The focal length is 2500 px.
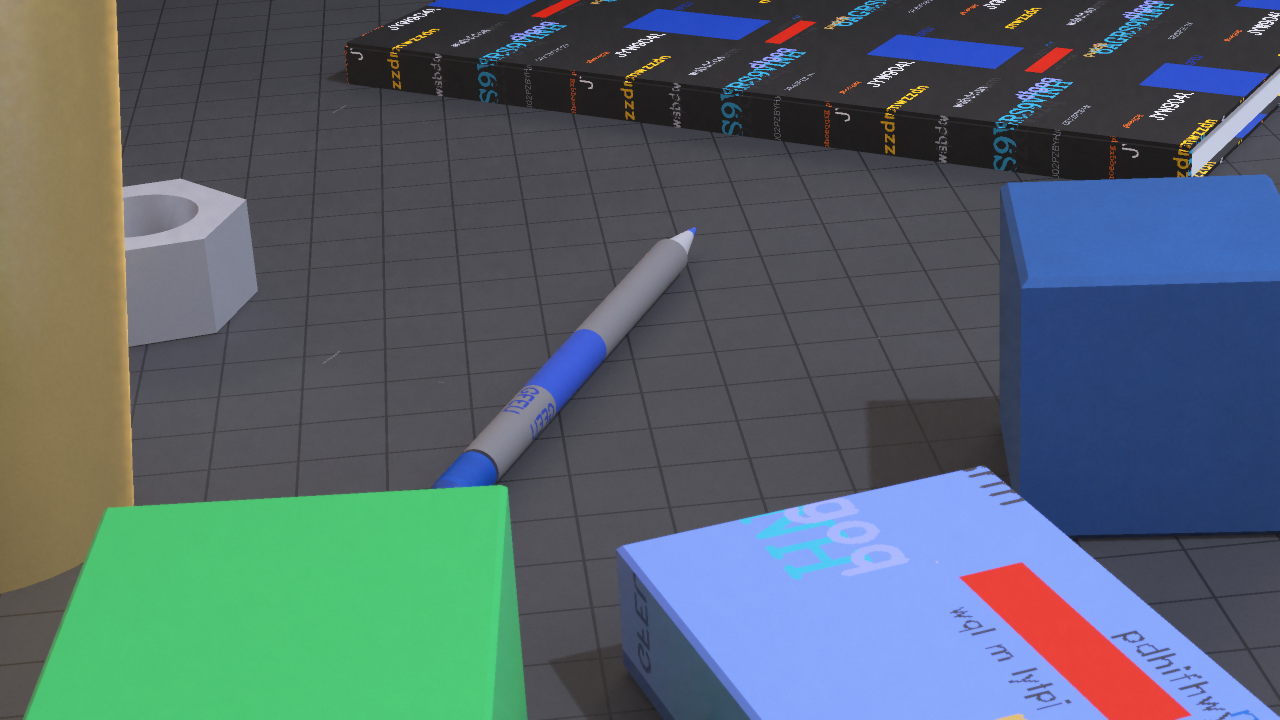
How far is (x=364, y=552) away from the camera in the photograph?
0.318 metres

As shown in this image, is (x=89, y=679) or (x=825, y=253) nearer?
(x=89, y=679)

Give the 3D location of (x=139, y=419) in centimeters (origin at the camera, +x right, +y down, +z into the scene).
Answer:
(-9.3, 1.1, 46.5)

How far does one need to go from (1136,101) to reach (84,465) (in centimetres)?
27.0

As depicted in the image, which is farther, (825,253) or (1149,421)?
(825,253)

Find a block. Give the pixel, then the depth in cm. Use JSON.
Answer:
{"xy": [1142, 354], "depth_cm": 38.7}

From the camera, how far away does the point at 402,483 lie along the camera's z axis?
1.424 feet

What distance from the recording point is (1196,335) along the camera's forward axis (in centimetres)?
38.5

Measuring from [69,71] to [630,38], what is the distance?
272 millimetres

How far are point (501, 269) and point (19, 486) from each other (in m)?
0.149

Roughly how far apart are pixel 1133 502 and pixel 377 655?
0.151 meters

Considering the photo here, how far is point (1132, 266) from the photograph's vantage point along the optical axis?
1.268 feet

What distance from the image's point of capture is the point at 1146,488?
0.396m

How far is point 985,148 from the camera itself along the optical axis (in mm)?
563

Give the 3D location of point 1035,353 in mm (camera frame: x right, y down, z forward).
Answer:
(61, -1, 388)

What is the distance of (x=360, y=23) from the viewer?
2.305 ft

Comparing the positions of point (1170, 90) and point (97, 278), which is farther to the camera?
point (1170, 90)

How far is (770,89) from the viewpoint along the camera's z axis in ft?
1.939
